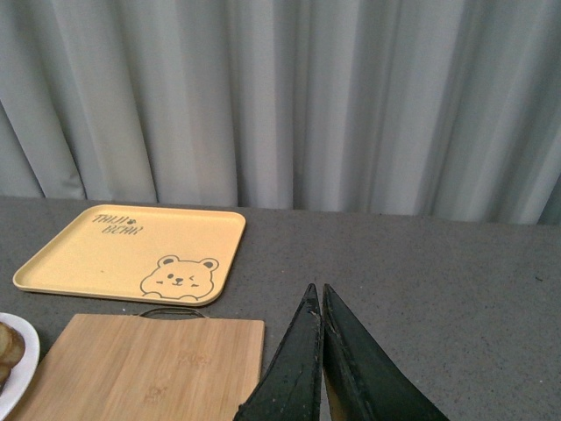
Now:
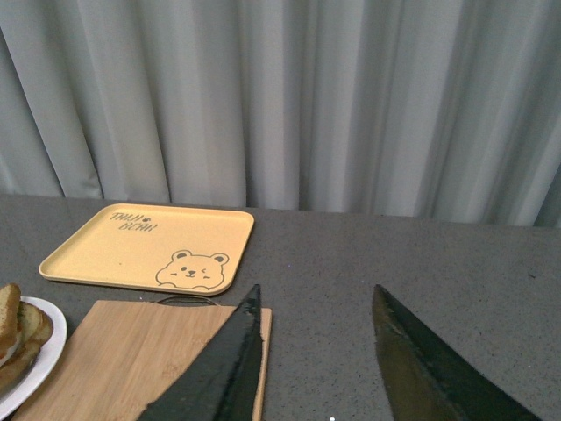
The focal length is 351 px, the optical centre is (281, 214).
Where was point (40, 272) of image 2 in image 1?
[15, 282]
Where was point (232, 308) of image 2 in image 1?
[222, 320]
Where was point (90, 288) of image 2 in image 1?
[69, 300]
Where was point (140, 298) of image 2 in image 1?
[123, 310]
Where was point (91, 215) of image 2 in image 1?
[73, 217]
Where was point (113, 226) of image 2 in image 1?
[96, 229]
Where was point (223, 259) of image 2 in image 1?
[212, 264]
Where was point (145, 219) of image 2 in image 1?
[129, 221]
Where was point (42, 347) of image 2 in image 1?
[12, 371]
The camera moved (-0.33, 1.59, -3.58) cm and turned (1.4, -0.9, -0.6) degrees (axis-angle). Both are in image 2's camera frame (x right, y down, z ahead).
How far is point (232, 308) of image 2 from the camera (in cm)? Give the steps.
Same point in image 1: (222, 320)
Lens distortion: small
Corrected for the turn = (222, 320) rotated by (-1.4, 0.9, 0.6) degrees = (226, 329)
Shift in y = 329 - 308 = 21 px
Pixels from centre = 329 - 214 = 115 px
Depth = (focal length * move down - pixels from centre * move ahead) / shift = (351 * 1.59 - 115 * (-3.58)) / 21 = (558.09 - (-411.7)) / 21 = 969.79 / 21 = 46.2 cm
